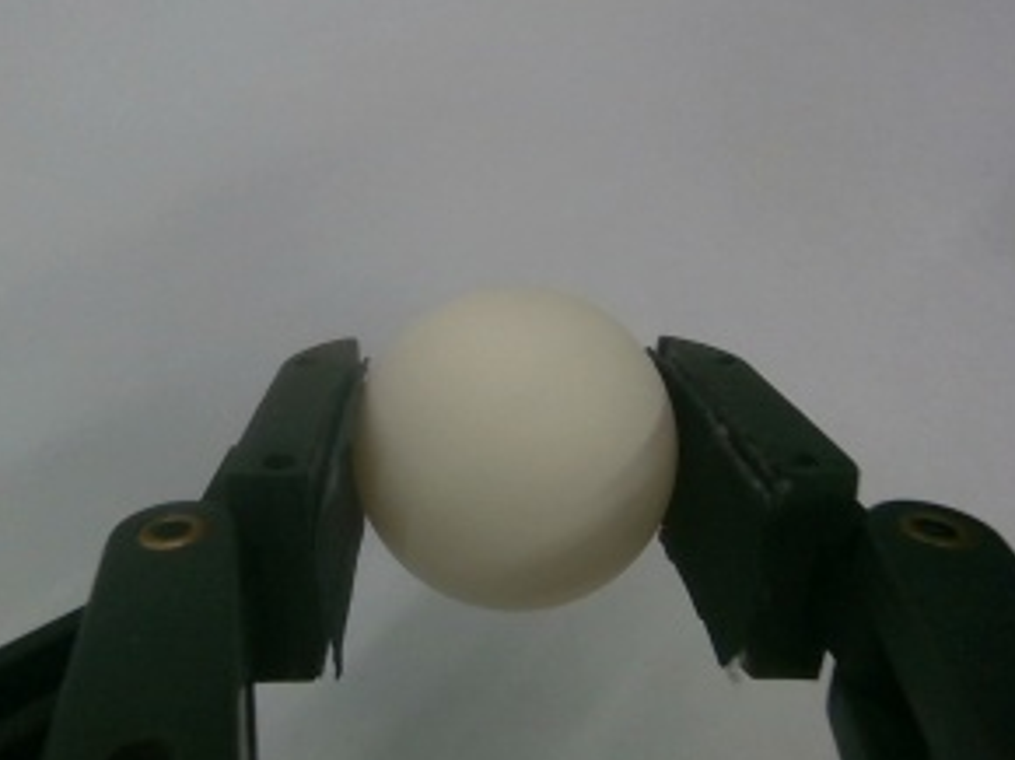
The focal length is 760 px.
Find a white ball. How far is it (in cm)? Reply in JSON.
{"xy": [512, 450], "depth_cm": 7.1}
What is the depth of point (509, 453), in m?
0.071
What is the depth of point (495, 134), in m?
0.242
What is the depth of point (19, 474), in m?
0.165
